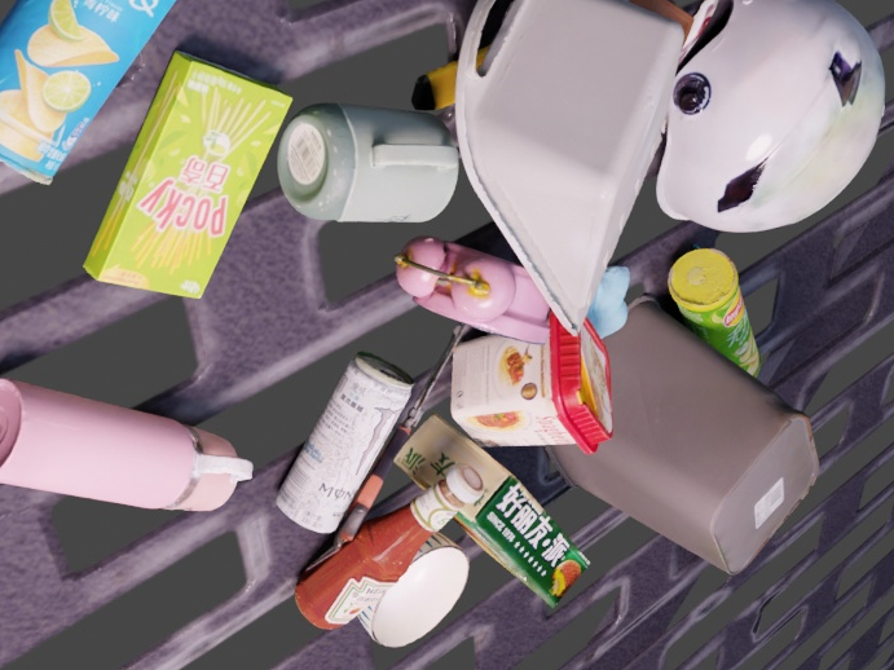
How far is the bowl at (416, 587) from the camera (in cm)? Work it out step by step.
Edges: (461, 549), (376, 644)
Physical size ≈ 12.1 cm
Size in pixels = √((461 - 376)² + (644 - 549)²) = 127 px
Focal length ≈ 1190 px
Depth = focal length × physical size / size in pixels = 1190 × 12.1 / 127 = 113.4 cm
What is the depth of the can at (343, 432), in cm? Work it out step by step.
Edges: (390, 363), (298, 525)
Physical size ≈ 15.5 cm
Size in pixels = √((390 - 298)² + (525 - 363)²) = 186 px
Depth = focal length × physical size / size in pixels = 1190 × 15.5 / 186 = 99.2 cm
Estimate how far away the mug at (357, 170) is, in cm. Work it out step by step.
Edges: (276, 163), (460, 163)
Physical size ≈ 12.9 cm
Size in pixels = 460 - 276 = 184 px
Depth = focal length × physical size / size in pixels = 1190 × 12.9 / 184 = 83.4 cm
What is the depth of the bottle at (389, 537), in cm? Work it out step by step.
Edges: (304, 618), (479, 473)
Physical size ≈ 19.9 cm
Size in pixels = √((479 - 304)² + (618 - 473)²) = 227 px
Depth = focal length × physical size / size in pixels = 1190 × 19.9 / 227 = 104.3 cm
